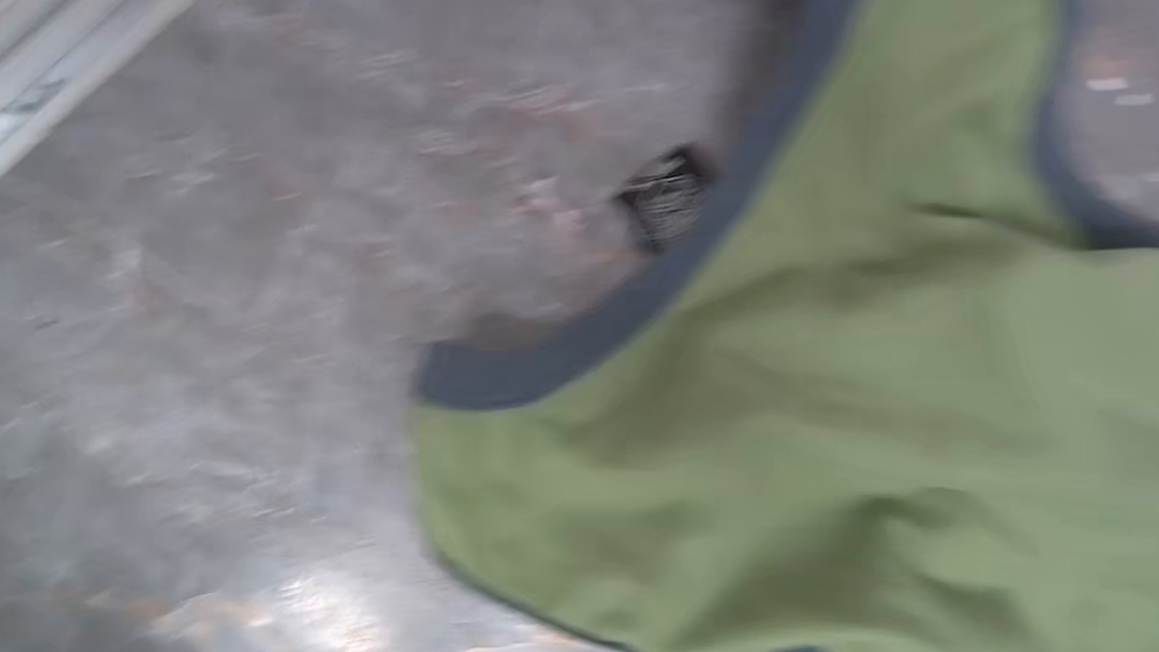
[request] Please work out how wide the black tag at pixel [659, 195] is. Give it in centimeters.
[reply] About 3.4 cm across.
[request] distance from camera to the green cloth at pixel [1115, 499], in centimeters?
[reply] Depth: 24.3 cm.
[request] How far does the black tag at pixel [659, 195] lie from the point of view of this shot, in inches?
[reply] I'd say 8.9 in.
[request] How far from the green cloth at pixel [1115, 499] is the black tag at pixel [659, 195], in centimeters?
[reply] Somewhere around 21.0 cm.
